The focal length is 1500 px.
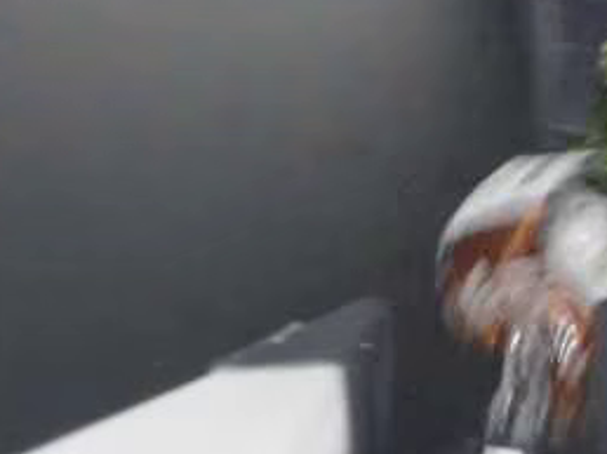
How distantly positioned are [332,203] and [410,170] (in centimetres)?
2.5

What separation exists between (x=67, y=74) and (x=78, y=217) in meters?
0.054

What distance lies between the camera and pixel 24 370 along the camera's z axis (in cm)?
35.1

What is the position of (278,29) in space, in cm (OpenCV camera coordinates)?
(-0.7, -5.7, 43.8)

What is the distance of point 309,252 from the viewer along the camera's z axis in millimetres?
379

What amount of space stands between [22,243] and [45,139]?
3.7cm

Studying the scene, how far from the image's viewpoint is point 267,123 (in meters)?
0.410

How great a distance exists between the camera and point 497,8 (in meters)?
0.451

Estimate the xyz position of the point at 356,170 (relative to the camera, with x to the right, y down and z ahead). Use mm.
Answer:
(14, -15, 400)

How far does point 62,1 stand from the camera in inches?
17.35

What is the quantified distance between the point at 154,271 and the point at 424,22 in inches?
4.87

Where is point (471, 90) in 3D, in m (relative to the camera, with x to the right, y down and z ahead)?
(0.047, -0.039, 0.424)

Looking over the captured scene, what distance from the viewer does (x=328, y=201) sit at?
39.2cm

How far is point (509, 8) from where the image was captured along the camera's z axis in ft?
1.480

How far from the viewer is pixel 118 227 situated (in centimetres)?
38.2

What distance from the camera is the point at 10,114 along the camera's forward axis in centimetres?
40.8
